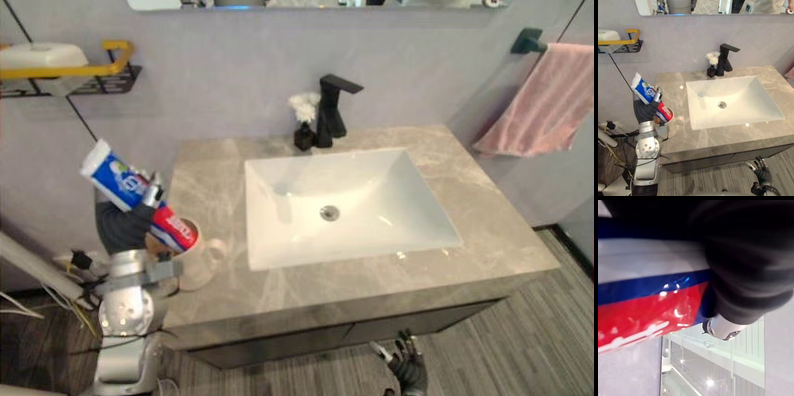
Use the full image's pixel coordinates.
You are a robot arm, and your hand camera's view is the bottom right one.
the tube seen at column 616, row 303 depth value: 7.8cm
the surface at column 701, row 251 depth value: 8.4cm
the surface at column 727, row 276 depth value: 8.1cm
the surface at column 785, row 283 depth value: 7.7cm
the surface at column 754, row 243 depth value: 6.8cm
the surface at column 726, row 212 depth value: 6.1cm
